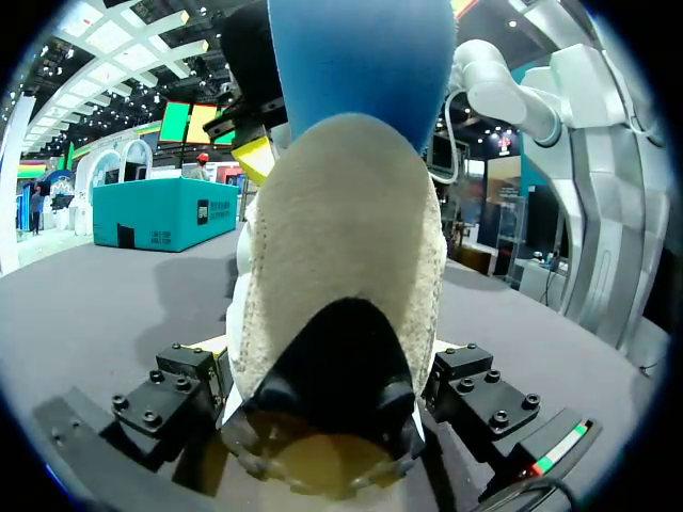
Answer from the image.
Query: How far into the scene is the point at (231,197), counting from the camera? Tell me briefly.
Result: Around 0.61m.
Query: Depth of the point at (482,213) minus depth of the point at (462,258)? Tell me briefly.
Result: Estimated 0.83m.
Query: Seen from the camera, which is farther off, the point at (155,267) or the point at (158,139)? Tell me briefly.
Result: The point at (158,139) is the more distant one.
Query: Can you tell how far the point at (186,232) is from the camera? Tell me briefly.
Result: Around 0.37m.
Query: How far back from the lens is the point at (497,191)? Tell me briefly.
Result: It's roughly 3.36m from the lens.
